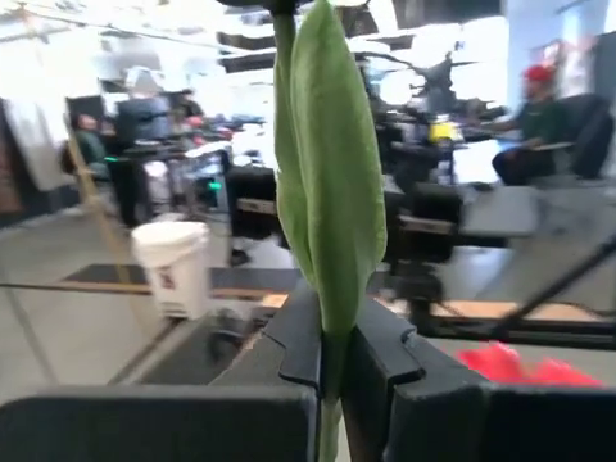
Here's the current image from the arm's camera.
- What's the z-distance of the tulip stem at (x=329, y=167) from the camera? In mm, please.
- Looks like 78mm.
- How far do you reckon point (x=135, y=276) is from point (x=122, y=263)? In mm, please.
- About 330mm apart.
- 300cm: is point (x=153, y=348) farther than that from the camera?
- nope
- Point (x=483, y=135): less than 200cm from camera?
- nope
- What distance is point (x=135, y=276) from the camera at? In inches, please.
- Maybe 137.2in.
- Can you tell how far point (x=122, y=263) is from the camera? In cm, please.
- Approximately 371.5cm.
